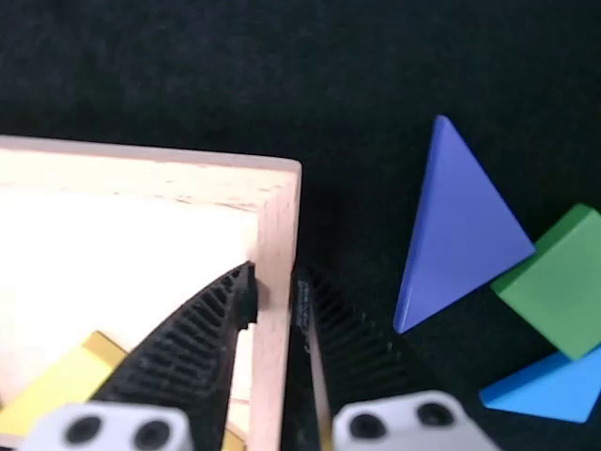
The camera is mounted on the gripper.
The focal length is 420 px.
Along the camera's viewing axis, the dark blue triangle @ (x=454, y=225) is 12.0 cm out.
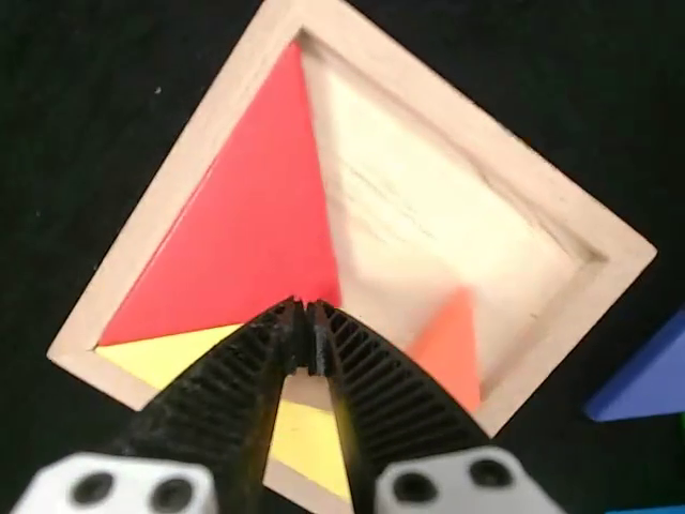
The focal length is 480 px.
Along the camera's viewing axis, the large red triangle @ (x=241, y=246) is 12.9 cm out.
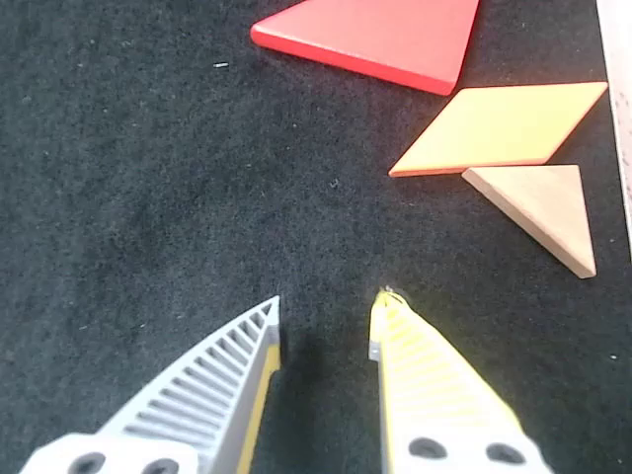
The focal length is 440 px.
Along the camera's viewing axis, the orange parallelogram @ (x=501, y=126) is 15.7 cm out.
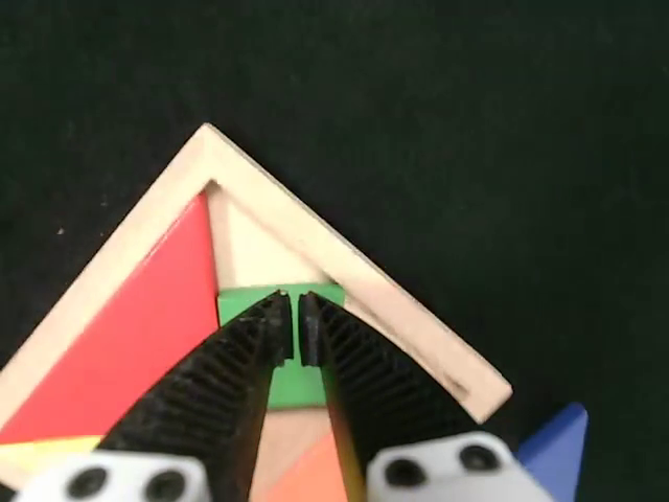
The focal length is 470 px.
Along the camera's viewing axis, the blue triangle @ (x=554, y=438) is 15.2 cm out.
